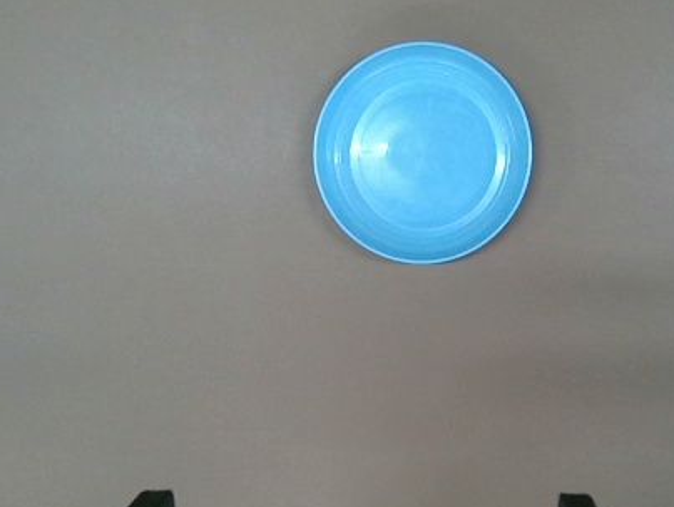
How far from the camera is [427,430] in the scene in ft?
2.098

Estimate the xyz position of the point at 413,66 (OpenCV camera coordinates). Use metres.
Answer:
(0.071, -0.171, 0.599)

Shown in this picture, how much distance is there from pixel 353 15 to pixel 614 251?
1.088ft

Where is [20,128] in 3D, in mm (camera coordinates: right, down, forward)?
(-302, -120, 663)

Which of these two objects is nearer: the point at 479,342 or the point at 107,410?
the point at 479,342

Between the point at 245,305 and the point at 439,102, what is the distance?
27.0 centimetres

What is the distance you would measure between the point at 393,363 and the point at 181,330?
0.214 meters

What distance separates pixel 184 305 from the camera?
2.163ft

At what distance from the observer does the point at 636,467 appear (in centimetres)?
61.6

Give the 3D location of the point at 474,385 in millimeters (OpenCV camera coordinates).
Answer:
(136, 131, 629)

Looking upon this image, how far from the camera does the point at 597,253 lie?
0.601 meters

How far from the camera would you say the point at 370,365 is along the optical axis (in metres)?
0.641

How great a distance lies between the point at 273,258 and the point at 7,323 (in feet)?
0.919

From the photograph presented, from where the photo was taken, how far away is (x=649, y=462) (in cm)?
61.3

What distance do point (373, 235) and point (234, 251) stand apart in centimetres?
13.9

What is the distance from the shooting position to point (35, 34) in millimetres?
652

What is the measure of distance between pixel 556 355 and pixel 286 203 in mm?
302

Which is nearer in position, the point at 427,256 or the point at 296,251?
the point at 427,256

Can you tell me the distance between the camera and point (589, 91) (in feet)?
1.935

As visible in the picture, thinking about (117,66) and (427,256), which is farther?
(117,66)

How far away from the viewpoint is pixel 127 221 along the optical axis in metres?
0.658
